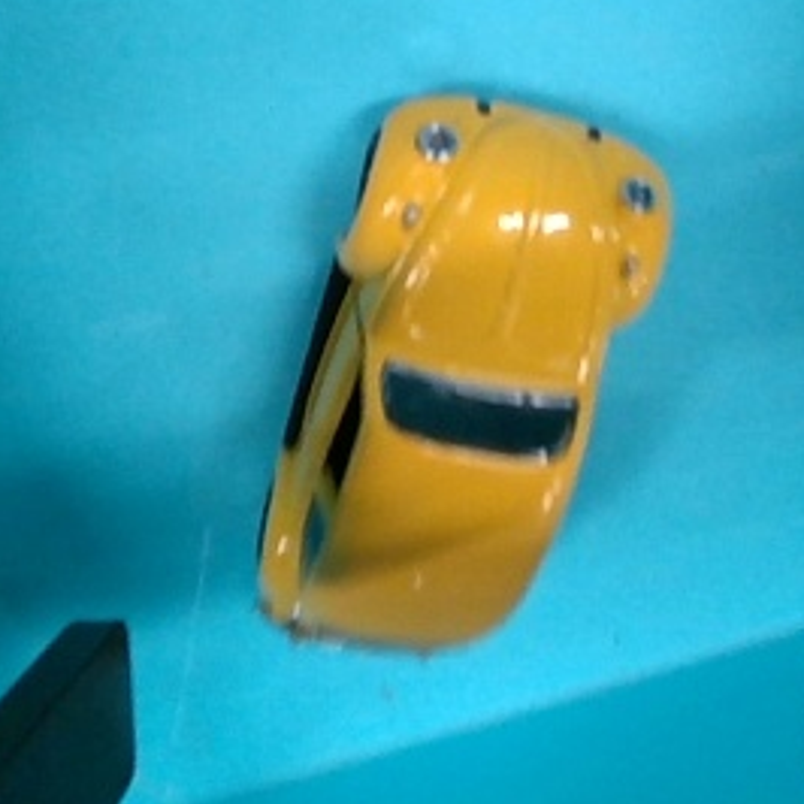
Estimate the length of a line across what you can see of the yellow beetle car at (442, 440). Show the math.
True size ≈ 9.5 cm
Edges: (377, 648), (547, 112)
Size in the image = sqrt((547 - 377)^2 + (648 - 112)^2) = 562 px
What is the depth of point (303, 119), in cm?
18.5
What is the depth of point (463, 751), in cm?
25.8
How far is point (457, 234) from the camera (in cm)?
17.6
